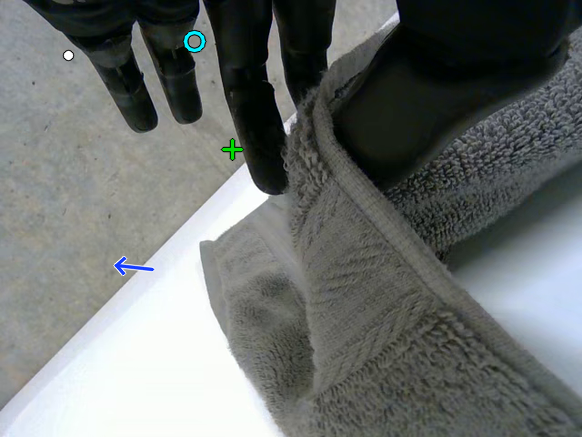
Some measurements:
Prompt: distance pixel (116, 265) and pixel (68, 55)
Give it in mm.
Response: 349 millimeters

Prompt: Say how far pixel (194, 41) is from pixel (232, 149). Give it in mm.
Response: 209 millimeters

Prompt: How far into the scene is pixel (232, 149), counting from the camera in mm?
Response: 712 millimeters

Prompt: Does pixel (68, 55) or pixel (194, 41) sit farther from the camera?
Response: pixel (194, 41)

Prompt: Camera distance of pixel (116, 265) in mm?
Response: 618 millimeters

